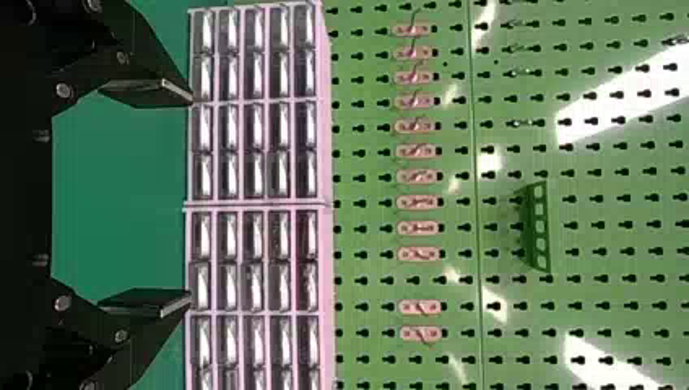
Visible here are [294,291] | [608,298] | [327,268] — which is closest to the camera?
[294,291]

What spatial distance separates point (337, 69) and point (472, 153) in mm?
317

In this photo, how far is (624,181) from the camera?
2.147ft

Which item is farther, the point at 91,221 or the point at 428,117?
the point at 428,117

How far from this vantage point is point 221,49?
1.862 feet

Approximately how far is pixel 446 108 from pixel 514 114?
132 mm

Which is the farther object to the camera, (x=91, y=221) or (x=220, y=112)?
(x=220, y=112)

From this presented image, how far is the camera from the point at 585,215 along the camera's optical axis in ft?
2.15

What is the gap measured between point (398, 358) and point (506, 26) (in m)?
0.69

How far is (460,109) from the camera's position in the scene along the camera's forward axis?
68.7cm

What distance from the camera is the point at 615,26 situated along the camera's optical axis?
0.67 metres

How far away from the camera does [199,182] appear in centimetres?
55.7

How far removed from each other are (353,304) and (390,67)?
1.558 feet

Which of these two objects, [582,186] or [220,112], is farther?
[582,186]

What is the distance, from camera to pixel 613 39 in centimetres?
67.3

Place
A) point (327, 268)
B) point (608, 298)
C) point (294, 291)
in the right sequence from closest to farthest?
1. point (294, 291)
2. point (327, 268)
3. point (608, 298)

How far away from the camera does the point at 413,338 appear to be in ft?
2.17

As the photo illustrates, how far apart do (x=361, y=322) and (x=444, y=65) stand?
0.53 metres

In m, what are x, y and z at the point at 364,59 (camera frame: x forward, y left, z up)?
(0.707, -0.038, 0.281)

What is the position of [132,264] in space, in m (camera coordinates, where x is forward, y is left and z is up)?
(0.464, 0.285, -0.088)

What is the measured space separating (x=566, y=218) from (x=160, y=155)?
28.05 inches

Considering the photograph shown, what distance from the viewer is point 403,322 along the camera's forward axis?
0.67m

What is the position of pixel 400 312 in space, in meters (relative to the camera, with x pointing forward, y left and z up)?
(0.669, -0.104, -0.219)
